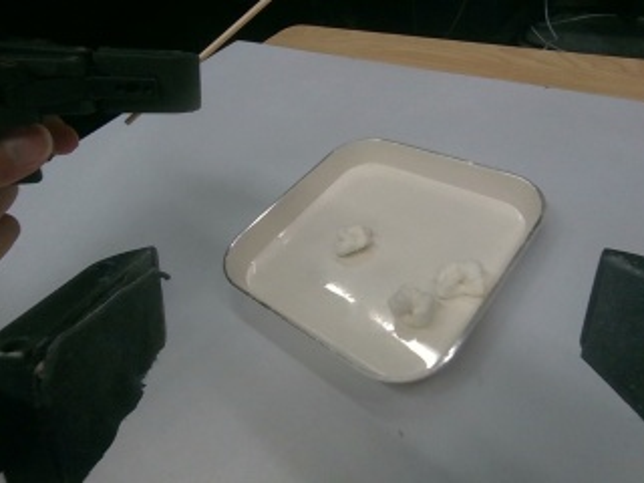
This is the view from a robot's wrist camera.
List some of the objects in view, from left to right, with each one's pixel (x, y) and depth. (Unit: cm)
white cotton ball: [349, 240], 26.8 cm
white cotton ball: [411, 304], 22.0 cm
white square tray: [425, 210], 27.8 cm
white cotton ball: [465, 278], 22.6 cm

